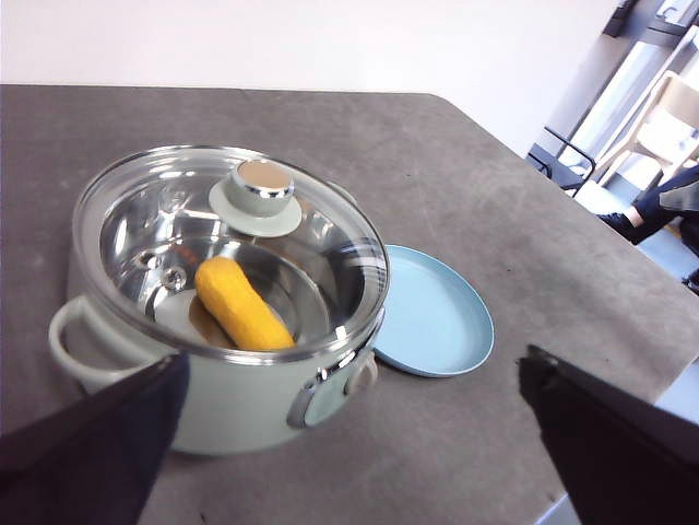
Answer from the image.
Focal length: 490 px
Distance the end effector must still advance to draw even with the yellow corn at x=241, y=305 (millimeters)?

258 mm

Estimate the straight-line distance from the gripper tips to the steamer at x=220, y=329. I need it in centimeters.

32.0 cm

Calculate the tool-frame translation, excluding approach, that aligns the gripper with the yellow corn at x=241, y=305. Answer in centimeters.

left by 9.6 cm, down by 10.5 cm

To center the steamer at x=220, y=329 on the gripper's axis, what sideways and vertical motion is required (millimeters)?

left by 119 mm, down by 132 mm

